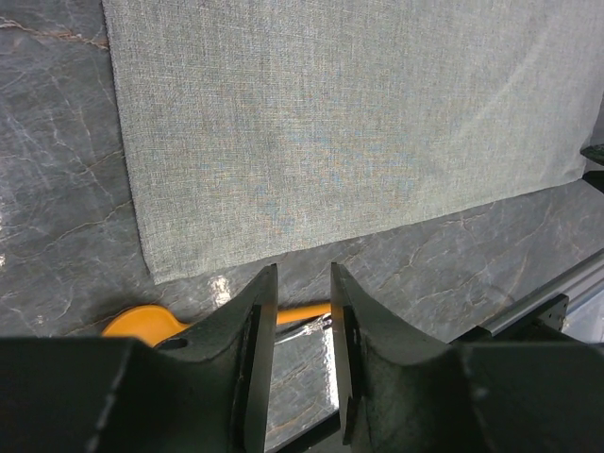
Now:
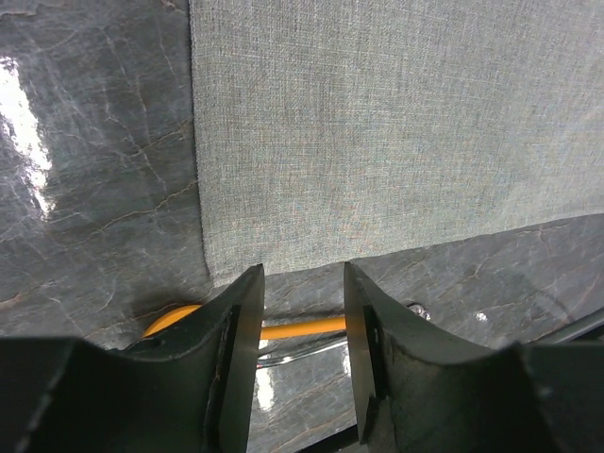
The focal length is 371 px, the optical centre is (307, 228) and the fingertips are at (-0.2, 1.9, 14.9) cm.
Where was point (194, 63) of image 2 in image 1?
[117, 85]
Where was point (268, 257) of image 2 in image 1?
[204, 254]
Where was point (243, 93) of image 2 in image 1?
[163, 109]
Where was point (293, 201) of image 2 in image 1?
[221, 201]
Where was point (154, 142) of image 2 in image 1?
[99, 160]
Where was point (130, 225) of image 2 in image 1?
[83, 235]
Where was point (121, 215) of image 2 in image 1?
[74, 227]
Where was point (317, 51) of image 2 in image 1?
[226, 71]
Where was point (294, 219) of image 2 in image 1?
[225, 218]
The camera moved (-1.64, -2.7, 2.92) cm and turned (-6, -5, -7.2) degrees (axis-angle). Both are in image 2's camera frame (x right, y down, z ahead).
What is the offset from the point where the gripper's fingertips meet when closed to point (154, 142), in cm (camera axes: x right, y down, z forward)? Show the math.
Match in image 1: (99, 160)
Lens distortion: small
Corrected for the turn = (99, 160) rotated by (6, 5, 7.2) degrees = (147, 99)
Parallax in y = 99 - 142 = -43 px
Pixels from centre = 99 - 228 = -129 px
Depth = (focal length * move down - pixels from centre * move ahead) / parallax = (371 * (-2.7) - (-129) * 2.92) / (-43) = (-1001.7 - (-376.68)) / (-43) = -625.02 / (-43) = 14.5 cm
Right of the camera = (x - centre x) * depth / focal length = (154 - 307) * 14.5 / 371 = -6.0 cm
Down from the camera = (y - centre y) * depth / focal length = (142 - 228) * 14.5 / 371 = -3.4 cm
From the fingertips = (right, down, depth) - fingertips = (-6.0, -3.4, 14.5) - (-0.2, 1.9, 14.9) = (-5.8, -5.3, -0.4) cm
If I closed now, would that point be between the fingertips? no
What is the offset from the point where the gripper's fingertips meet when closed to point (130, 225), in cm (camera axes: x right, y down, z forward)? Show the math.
Match in image 1: (83, 235)
Lens distortion: small
Corrected for the turn = (83, 235) rotated by (6, 5, 7.2) degrees = (127, 172)
Parallax in y = 172 - 225 = -53 px
Pixels from centre = 172 - 228 = -56 px
Depth = (focal length * move down - pixels from centre * move ahead) / parallax = (371 * (-2.7) - (-56) * 2.92) / (-53) = (-1001.7 - (-163.52)) / (-53) = -838.18 / (-53) = 15.8 cm
Right of the camera = (x - centre x) * depth / focal length = (130 - 307) * 15.8 / 371 = -7.5 cm
Down from the camera = (y - centre y) * depth / focal length = (225 - 228) * 15.8 / 371 = -0.1 cm
From the fingertips = (right, down, depth) - fingertips = (-7.5, -0.1, 15.8) - (-0.2, 1.9, 14.9) = (-7.3, -2.0, 0.9) cm
If I closed now, would that point be between the fingertips? no
